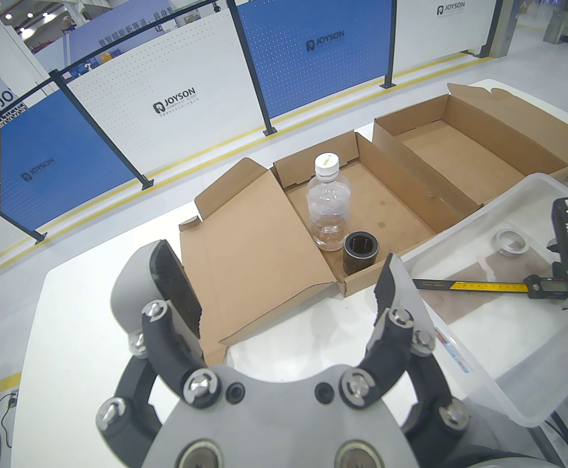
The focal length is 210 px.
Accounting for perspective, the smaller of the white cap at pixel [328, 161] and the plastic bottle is the white cap.
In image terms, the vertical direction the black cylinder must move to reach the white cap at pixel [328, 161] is up.
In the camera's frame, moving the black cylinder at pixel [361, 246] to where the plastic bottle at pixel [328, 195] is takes 6.3 cm to the left, 7.1 cm up and 4.2 cm back.
